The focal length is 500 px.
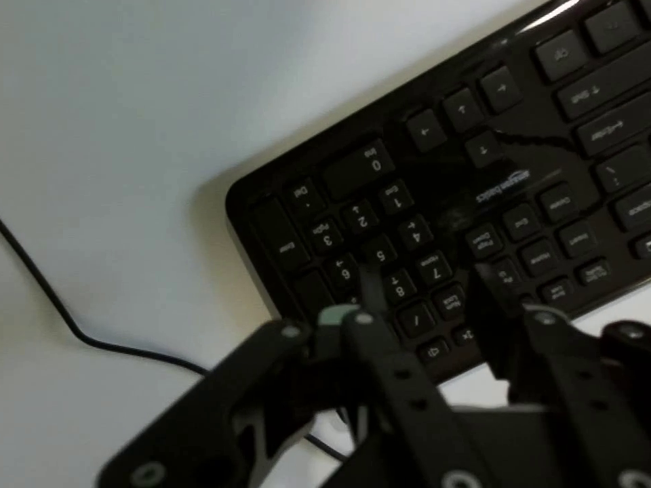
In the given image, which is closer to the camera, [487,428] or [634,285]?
[487,428]

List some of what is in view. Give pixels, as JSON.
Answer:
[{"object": "thin black cable", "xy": [31, 264]}]

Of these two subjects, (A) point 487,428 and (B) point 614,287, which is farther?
(B) point 614,287

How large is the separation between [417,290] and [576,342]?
12.5 centimetres

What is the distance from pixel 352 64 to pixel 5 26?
0.173 m

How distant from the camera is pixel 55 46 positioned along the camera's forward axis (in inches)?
9.84

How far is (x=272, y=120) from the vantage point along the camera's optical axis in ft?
0.819

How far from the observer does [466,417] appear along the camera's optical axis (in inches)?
3.68

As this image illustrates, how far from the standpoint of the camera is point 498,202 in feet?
0.760

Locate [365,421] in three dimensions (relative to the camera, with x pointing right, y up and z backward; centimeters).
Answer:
(0.9, -3.7, -10.5)

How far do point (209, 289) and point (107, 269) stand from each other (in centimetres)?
5.6

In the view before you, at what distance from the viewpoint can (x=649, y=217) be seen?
224 millimetres

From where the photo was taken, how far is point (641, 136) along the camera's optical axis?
0.223 metres

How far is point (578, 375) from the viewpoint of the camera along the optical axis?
96mm

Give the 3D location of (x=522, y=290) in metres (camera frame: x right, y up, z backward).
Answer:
(0.094, -0.022, -0.236)

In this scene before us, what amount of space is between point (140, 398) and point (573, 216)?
0.248m

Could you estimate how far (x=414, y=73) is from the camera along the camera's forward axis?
24.1cm

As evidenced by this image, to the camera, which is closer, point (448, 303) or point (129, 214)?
point (448, 303)
